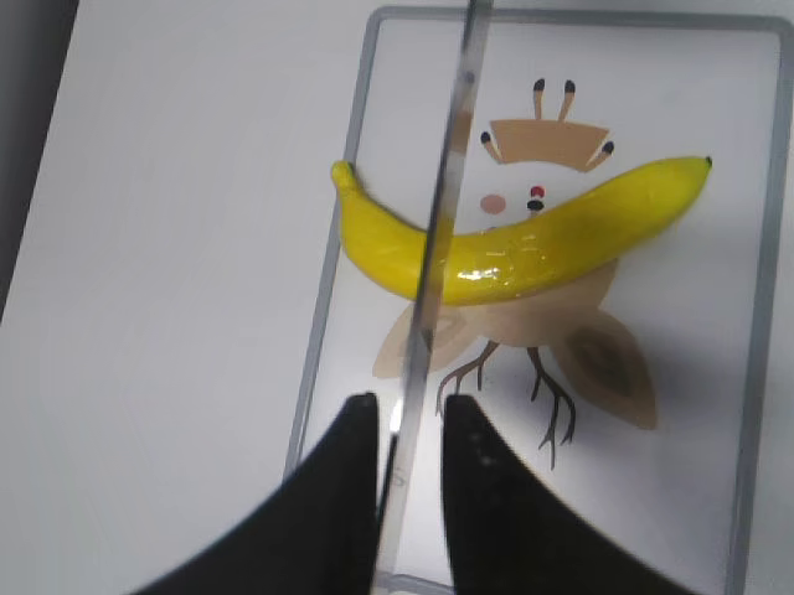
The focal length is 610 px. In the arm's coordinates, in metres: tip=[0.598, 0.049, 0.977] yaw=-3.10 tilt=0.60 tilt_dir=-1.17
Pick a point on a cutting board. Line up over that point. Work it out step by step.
Cutting board: pixel (757, 373)
Where the gripper would land: (495, 417)
Offset right in the picture: about 0.120 m
Offset up in the picture: about 0.022 m
Picture right, in the arm's axes = (cos(yaw), sin(yaw)) = (cos(-3.10), sin(-3.10)) = (-0.999, -0.042)
Picture up, in the arm's axes = (-sin(yaw), cos(yaw)) = (0.042, -0.999)
Move = offset right * picture right + offset up * picture up = 0.120 * (-0.999, -0.042) + 0.022 * (0.042, -0.999) = (-0.119, -0.027) m
Goal = tip + move = (0.598, 0.049) + (-0.119, -0.027) = (0.479, 0.022) m
Length of the move = sqrt((-0.119)^2 + (-0.027)^2) = 0.122 m
Lined up to begin with (within 0.02 m)? 0.122 >= 0.02, so no
